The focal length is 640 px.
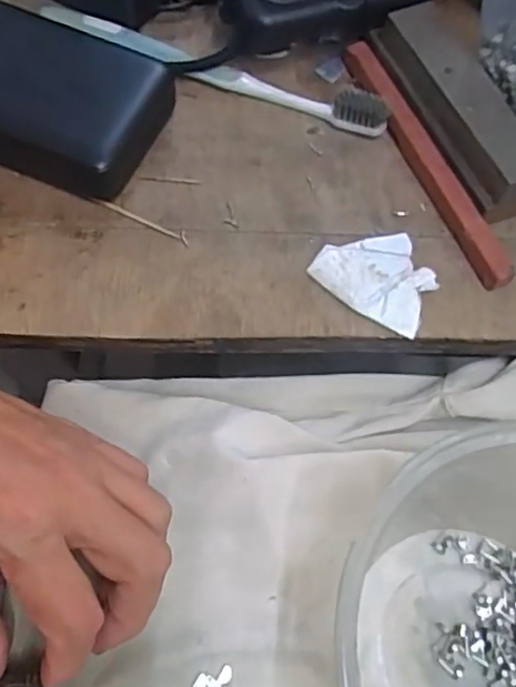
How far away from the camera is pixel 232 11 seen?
31.8 cm

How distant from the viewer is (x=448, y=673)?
25.2cm

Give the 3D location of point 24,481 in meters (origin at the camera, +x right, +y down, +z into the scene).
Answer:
(-0.076, 0.045, 0.206)

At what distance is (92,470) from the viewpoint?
22.7 cm

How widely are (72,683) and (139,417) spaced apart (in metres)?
0.107

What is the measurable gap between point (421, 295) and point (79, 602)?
184mm

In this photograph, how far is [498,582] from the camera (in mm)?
268

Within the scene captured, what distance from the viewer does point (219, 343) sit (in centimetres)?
27.6

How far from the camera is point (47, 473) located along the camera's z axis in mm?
212

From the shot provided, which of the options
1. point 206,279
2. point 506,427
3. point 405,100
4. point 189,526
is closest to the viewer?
point 506,427

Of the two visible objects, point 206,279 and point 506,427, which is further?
point 206,279

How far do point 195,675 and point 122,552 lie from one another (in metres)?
0.064

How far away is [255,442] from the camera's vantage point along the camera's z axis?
266 millimetres

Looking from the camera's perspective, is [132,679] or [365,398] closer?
[132,679]

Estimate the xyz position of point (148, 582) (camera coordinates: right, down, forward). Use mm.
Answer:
(-38, 82, 217)

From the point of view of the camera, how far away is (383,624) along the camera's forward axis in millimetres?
257

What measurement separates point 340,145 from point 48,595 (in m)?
0.239

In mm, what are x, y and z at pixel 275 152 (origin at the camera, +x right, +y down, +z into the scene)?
(9, -93, 315)

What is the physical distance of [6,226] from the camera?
289 mm

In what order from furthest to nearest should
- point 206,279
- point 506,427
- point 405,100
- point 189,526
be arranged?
point 405,100 > point 206,279 > point 189,526 > point 506,427

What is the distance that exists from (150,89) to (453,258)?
0.160 m

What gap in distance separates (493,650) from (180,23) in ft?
1.112

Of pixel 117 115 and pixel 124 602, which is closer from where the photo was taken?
pixel 124 602
